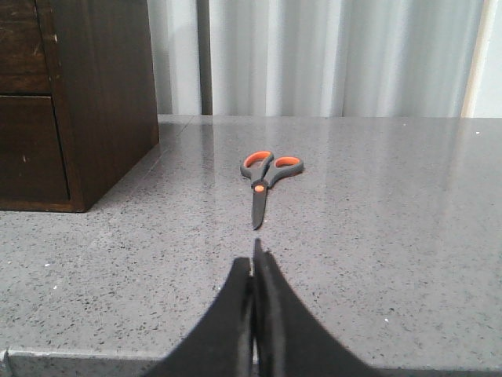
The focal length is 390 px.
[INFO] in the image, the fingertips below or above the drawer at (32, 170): below
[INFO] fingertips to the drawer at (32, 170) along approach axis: 244 mm
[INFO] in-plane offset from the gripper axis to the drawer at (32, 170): 206 mm left, then 49 mm down
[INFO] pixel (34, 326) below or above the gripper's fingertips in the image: below
